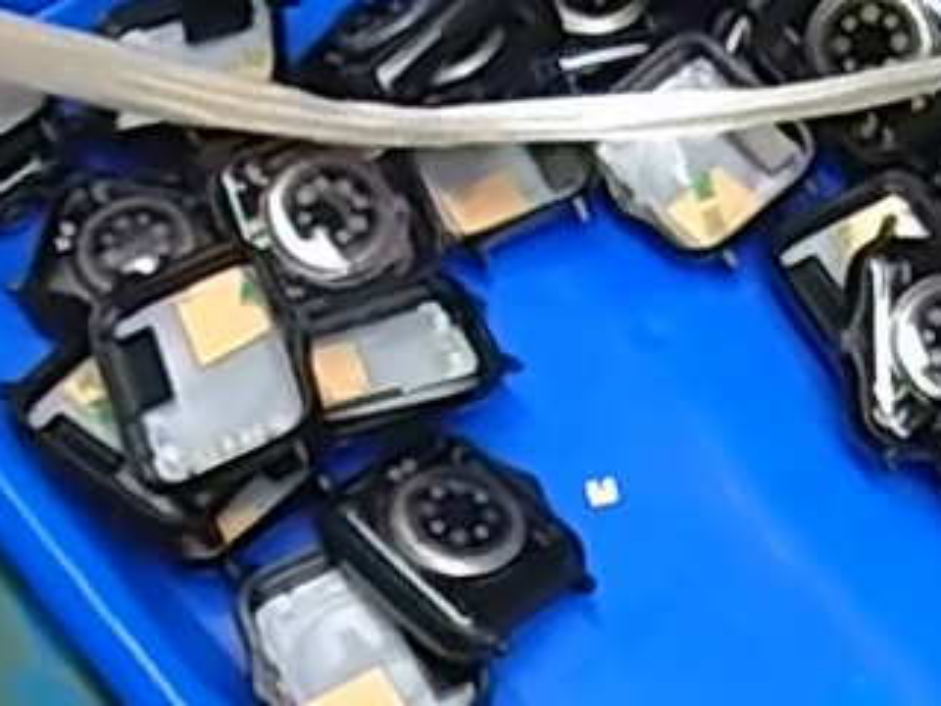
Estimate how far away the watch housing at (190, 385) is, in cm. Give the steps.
Edges: (171, 274), (252, 461)
Physical size ~ 3.8 cm
Size in pixels = sqrt((252 - 171)**2 + (461 - 274)**2) = 204 px
Focal length ~ 1740 px
Depth = focal length * physical size / size in pixels = 1740 * 3.8 / 204 = 32.4 cm
